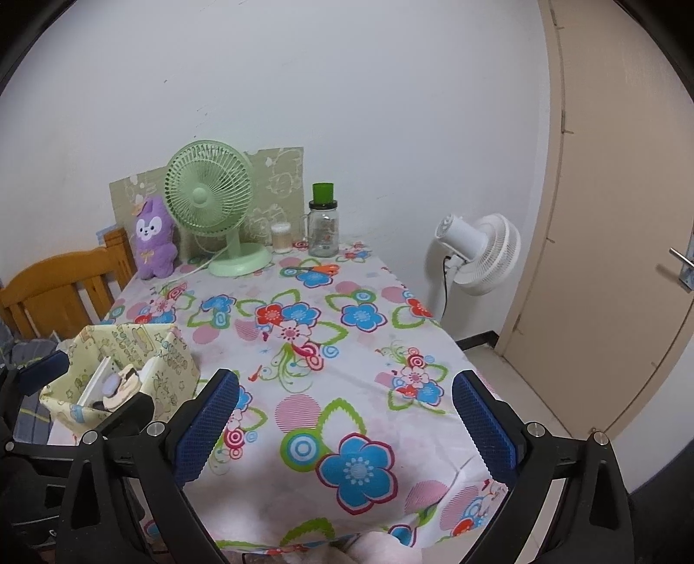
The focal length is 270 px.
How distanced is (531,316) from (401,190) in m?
0.922

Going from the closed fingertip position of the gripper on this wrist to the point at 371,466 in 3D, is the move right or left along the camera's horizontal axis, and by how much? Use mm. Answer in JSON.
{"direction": "right", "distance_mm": 27}

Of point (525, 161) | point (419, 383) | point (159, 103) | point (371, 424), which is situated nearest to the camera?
point (371, 424)

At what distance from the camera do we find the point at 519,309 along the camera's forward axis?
117.2cm

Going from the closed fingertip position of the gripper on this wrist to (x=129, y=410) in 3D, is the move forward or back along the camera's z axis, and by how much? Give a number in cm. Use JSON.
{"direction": "back", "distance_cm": 3.8}

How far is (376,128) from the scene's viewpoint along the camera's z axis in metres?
0.663

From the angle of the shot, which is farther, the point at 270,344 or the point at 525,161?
the point at 525,161

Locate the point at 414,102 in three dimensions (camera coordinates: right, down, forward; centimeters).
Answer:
(21.3, -59.5, 63.7)

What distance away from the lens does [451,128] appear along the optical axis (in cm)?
70.8

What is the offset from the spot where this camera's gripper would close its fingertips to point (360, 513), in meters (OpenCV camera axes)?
(0.014, 0.175, 0.069)

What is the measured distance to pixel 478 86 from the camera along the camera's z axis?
629 millimetres

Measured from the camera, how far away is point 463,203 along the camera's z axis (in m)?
0.876

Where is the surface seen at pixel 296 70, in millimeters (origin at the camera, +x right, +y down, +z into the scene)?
(-130, -604, 510)

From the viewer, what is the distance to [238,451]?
9.85 inches

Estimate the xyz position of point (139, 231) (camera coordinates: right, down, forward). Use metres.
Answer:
(-0.547, -0.177, 0.542)

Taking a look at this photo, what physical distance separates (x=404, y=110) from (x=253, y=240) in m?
0.604

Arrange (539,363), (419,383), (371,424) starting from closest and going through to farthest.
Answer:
(371,424)
(419,383)
(539,363)

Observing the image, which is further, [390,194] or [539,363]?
[539,363]

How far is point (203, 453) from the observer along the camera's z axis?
7.3cm

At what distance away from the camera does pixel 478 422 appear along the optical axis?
8.2cm

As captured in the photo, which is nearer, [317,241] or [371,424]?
[371,424]

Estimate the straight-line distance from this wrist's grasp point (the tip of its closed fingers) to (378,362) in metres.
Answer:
0.260

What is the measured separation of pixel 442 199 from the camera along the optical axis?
0.844 m

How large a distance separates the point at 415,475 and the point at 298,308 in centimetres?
34.7

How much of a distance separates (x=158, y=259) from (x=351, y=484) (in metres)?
0.666

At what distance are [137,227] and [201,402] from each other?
724 millimetres

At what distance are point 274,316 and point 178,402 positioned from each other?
0.787 feet
